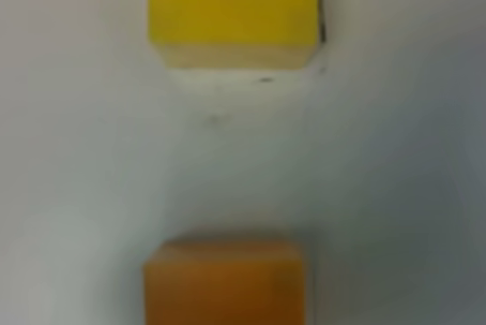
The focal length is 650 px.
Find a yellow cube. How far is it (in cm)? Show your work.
Pixel: (196, 33)
Endpoints: (150, 33), (320, 33)
Apparent size = 320 - 150 = 170 px
Real size: about 4.2 cm
Depth = focal length * real size / apparent size = 650 * 4.2 / 170 = 16.1 cm
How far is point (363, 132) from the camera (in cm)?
20.5
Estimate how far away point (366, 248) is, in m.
0.209
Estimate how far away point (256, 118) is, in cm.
20.4
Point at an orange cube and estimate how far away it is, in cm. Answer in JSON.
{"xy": [225, 301], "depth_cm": 16.5}
